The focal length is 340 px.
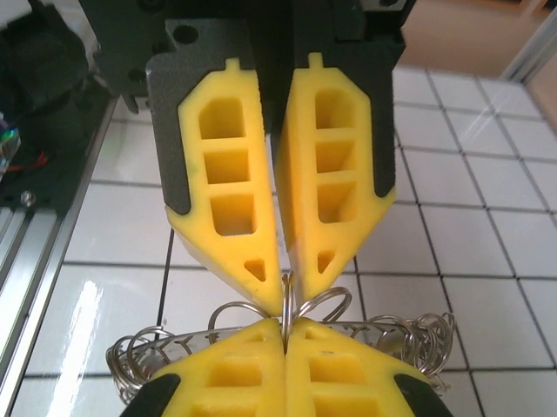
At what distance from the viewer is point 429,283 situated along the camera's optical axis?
38.2cm

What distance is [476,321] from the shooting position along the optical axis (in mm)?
366

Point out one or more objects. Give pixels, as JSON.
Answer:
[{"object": "keyring", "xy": [416, 337]}]

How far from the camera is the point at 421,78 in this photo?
610 mm

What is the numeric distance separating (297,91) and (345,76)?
0.013 metres

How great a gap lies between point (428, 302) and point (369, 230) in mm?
326

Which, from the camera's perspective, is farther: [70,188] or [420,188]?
[420,188]

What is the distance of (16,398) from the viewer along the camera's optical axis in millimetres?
266

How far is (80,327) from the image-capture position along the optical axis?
0.984 feet

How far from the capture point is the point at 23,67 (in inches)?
11.21

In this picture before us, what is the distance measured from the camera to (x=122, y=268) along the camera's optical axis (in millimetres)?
335

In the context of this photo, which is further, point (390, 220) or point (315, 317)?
point (390, 220)

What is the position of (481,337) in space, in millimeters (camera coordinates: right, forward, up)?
(213, 356, -131)

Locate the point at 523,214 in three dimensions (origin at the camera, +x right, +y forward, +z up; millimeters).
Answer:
(335, 464, -3)

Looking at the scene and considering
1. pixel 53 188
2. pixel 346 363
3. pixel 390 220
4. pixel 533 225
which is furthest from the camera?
pixel 533 225

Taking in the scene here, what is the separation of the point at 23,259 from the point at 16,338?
75 mm

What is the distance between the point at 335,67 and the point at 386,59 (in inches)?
0.55

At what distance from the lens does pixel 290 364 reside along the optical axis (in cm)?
6.7
